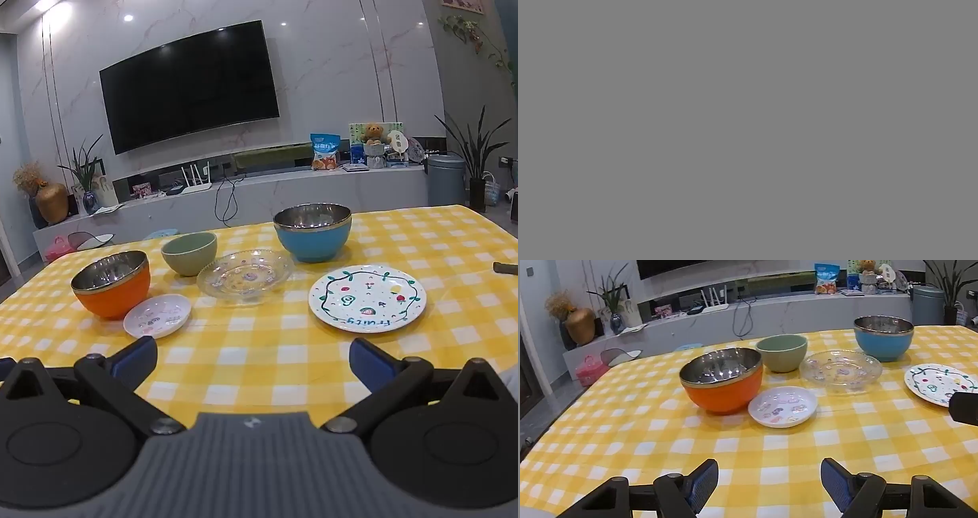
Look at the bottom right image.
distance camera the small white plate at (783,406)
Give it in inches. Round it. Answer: Looks like 15in.
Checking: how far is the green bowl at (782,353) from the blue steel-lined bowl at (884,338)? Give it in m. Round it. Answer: That's roughly 0.19m.
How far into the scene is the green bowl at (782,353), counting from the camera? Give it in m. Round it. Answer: Approximately 0.43m.
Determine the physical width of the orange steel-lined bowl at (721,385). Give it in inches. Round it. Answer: roughly 4in
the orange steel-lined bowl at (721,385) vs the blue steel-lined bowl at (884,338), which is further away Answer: the blue steel-lined bowl
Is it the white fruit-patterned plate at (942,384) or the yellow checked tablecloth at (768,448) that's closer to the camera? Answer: The yellow checked tablecloth, by the look of it.
